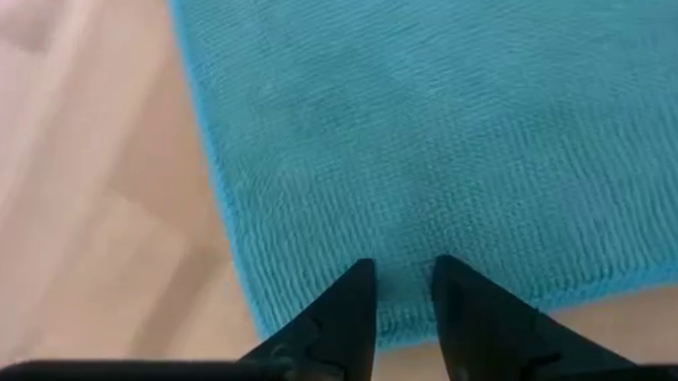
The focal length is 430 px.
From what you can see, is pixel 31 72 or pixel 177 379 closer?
pixel 177 379

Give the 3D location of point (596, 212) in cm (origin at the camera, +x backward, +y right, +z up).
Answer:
(-10.1, 6.2, -0.5)

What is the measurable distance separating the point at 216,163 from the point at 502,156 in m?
0.079

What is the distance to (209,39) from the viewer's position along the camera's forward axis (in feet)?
0.429

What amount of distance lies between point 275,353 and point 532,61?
0.094 m

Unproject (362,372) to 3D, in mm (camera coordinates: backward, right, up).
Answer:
(-79, 5, -34)

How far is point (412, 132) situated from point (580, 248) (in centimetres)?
5.0

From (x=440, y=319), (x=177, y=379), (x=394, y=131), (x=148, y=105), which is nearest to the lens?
(x=177, y=379)

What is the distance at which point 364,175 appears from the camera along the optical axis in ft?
0.376

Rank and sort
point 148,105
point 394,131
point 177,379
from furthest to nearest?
point 148,105 → point 394,131 → point 177,379

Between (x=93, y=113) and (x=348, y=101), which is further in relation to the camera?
(x=93, y=113)

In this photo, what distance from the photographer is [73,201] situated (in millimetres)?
140

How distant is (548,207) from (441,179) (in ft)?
0.088

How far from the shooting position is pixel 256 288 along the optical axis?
0.391 feet

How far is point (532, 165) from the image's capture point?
0.106 meters

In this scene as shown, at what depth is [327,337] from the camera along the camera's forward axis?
0.214 feet

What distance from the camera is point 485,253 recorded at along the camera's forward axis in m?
0.105

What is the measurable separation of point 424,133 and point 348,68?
2.8 centimetres

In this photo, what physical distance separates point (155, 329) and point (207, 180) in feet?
0.153

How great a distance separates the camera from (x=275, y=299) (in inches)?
4.60

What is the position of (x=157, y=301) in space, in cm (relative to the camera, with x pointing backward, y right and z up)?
(-12.9, -5.4, -3.3)

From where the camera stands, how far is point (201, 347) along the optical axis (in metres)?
0.124

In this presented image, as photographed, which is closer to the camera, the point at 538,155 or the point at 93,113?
the point at 538,155
